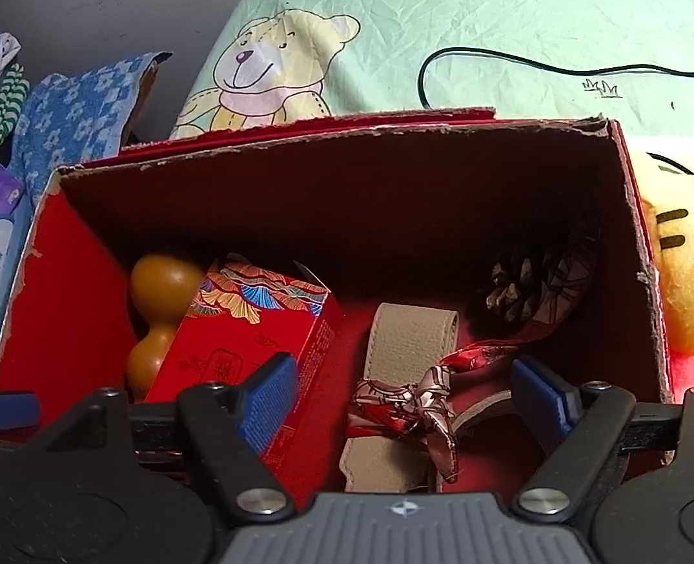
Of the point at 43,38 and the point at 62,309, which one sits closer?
the point at 62,309

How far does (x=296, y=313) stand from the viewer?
255 mm

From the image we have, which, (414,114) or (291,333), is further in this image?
(291,333)

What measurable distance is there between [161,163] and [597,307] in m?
0.22

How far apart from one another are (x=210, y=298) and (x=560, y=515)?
9.57 inches

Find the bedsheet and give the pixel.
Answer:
(538, 19)

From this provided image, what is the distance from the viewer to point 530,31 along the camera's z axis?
0.37 metres

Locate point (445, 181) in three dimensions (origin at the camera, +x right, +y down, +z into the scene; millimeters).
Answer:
(44, -45, 213)

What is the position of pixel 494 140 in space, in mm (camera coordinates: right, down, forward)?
(60, -57, 184)

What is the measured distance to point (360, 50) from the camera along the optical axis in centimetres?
39.7

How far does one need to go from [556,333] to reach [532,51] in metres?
0.26

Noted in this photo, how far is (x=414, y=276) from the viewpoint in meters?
0.29

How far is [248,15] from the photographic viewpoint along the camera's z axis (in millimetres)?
469

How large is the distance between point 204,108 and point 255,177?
0.780 ft

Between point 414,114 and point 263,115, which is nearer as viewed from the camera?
point 414,114

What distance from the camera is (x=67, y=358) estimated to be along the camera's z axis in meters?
0.24

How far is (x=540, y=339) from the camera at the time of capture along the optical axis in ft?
0.73

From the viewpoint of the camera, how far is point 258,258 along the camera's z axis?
29.4 cm
